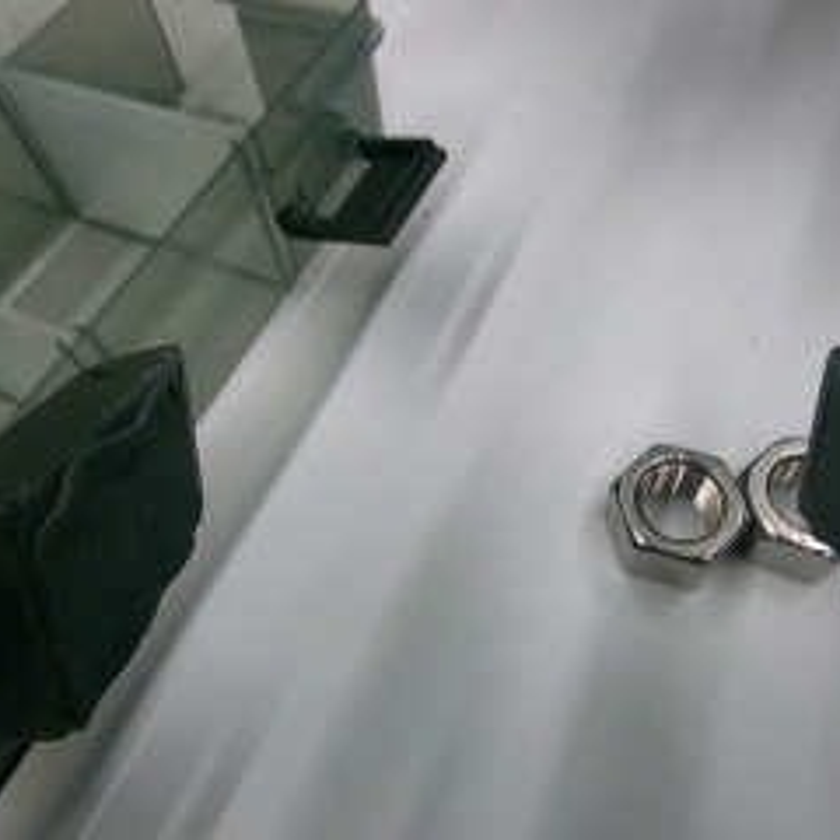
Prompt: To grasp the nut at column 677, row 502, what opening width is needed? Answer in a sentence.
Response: Edge to edge, the nut at column 677, row 502 spans 0.020 metres.

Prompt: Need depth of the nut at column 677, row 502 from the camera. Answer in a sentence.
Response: Looking through the camera, the nut at column 677, row 502 is about 0.139 metres away.

